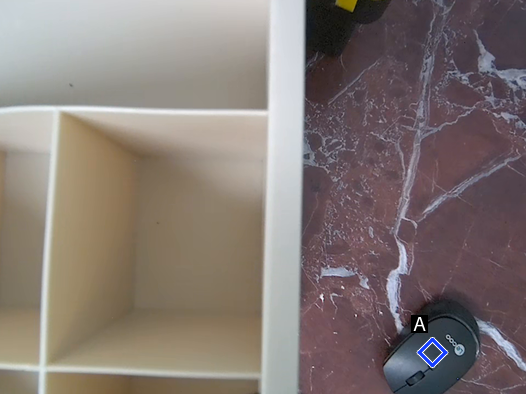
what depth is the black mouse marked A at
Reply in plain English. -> The distance from the camera to the black mouse marked A comes out to 0.336 m.
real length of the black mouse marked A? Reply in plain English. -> The overall length of the black mouse marked A works out to 0.099 m.
